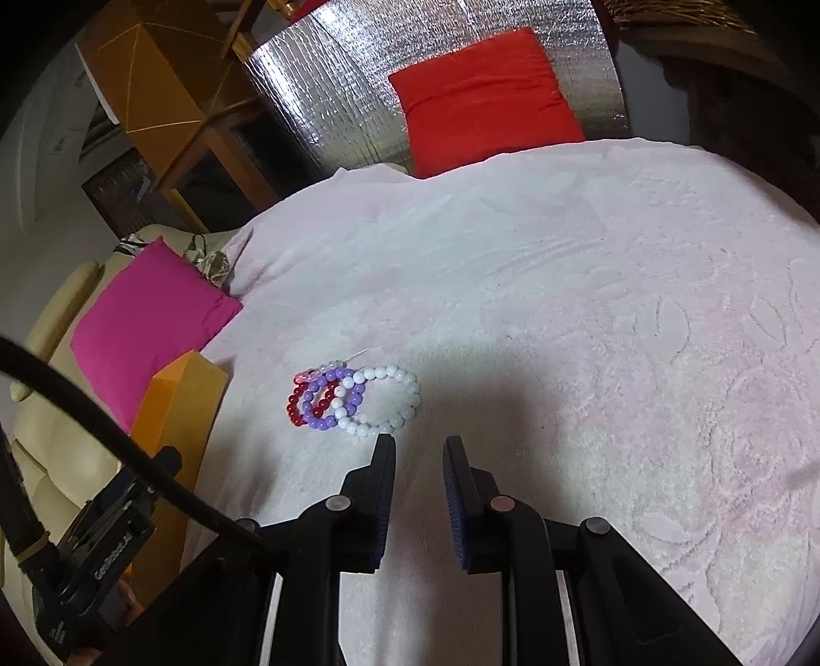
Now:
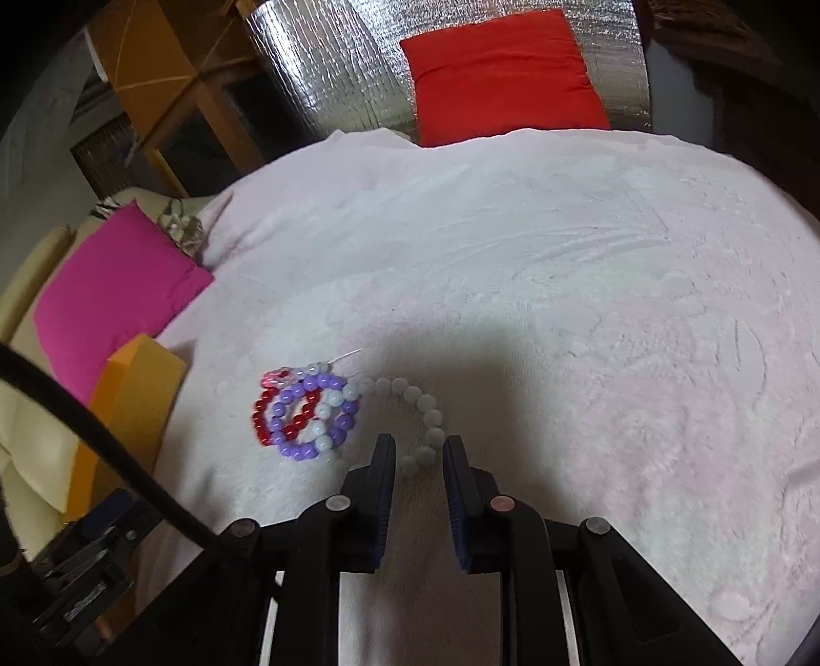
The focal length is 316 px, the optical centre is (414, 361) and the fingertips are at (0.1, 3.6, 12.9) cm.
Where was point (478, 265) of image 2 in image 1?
[450, 281]
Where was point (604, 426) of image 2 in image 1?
[529, 382]
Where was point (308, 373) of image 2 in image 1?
[329, 367]
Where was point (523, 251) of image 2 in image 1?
[483, 267]
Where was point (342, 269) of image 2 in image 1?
[352, 292]
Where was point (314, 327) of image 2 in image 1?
[333, 337]
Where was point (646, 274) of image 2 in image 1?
[575, 272]
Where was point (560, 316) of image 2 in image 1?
[502, 312]
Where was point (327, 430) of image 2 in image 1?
[343, 404]
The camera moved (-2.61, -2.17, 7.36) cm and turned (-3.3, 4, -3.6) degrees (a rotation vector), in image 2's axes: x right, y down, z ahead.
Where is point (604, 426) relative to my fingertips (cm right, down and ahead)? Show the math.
In image 1: (529, 382)
Lens distortion: too large to triangulate
Depth by eye ≈ 12.0 cm
Right of the camera ≈ 8.5 cm
Down from the camera ≈ 2.9 cm
Offset = (right, down, depth) - fingertips = (8.5, 2.9, 12.0) - (0.1, 3.6, 12.9) = (8.4, -0.7, -0.9) cm
Would closing now pinch that exact spot? no
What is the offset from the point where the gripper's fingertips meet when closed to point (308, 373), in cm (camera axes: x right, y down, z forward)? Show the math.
In image 1: (329, 367)
Lens distortion: small
Corrected for the turn = (329, 367) rotated by (3.3, -4, 3.6) degrees = (305, 343)
Shift in y = 343 - 373 = -30 px
Pixels from centre = 343 - 361 = -18 px
Depth = (focal length * move down - pixels from centre * move ahead) / shift = (316 * (-2.17) - (-18) * 7.36) / (-30) = (-685.72 - (-132.48)) / (-30) = -553.24 / (-30) = 18.4 cm
Right of the camera ≈ -6.4 cm
Down from the camera ≈ 0.7 cm
Offset = (right, down, depth) - fingertips = (-6.4, 0.7, 18.4) - (0.1, 3.6, 12.9) = (-6.5, -2.9, 5.5) cm
Would closing now pinch that exact spot? no
